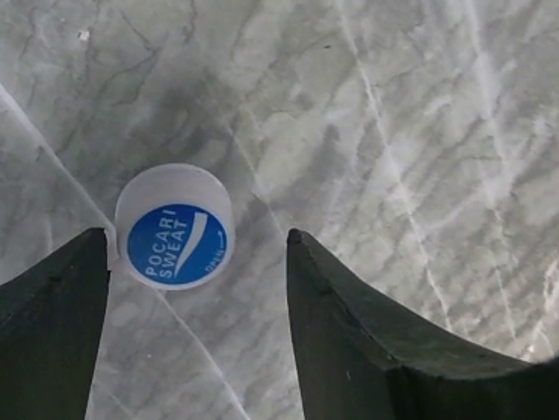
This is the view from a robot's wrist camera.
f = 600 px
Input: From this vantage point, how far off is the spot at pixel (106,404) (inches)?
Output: 7.6 in
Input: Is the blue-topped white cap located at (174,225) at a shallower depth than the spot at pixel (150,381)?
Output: yes
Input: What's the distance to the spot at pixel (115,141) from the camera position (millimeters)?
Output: 143 mm
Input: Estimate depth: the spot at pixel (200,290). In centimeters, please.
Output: 17.4 cm
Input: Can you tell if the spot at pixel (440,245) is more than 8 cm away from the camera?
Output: yes
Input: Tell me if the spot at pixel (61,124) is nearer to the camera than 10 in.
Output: yes
